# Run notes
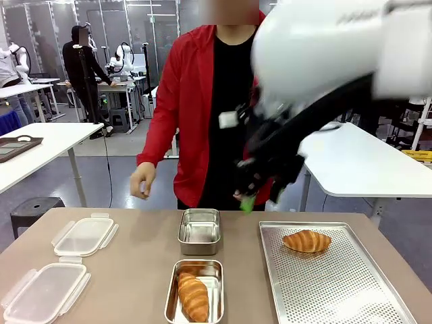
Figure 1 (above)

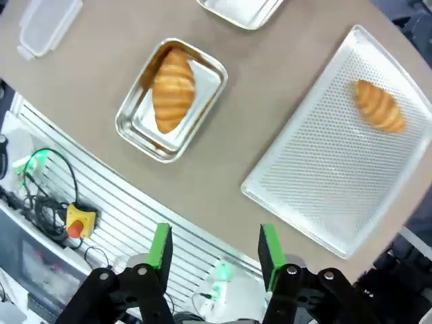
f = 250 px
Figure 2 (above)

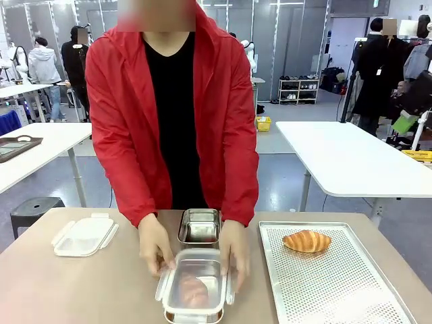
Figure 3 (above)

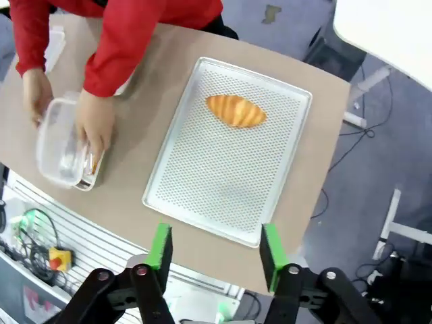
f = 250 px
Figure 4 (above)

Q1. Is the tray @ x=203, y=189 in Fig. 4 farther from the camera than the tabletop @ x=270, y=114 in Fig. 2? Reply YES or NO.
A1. YES.

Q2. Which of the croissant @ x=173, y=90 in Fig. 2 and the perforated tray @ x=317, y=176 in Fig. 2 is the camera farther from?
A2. perforated tray

